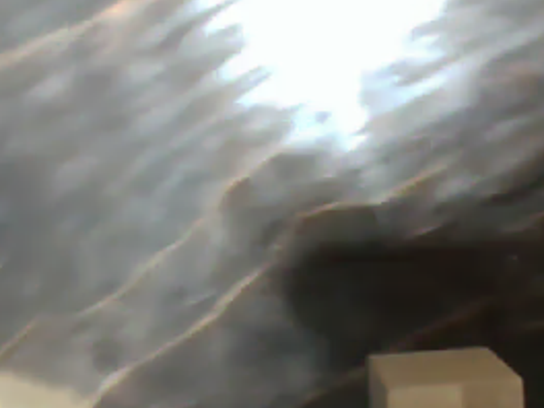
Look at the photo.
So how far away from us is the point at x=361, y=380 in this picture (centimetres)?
~27.0 centimetres
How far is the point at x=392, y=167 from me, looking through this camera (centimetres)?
~26.4 centimetres
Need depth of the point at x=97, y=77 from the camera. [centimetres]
~26.4 centimetres
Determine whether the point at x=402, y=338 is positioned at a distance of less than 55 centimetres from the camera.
yep
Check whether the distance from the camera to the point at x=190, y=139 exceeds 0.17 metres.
yep
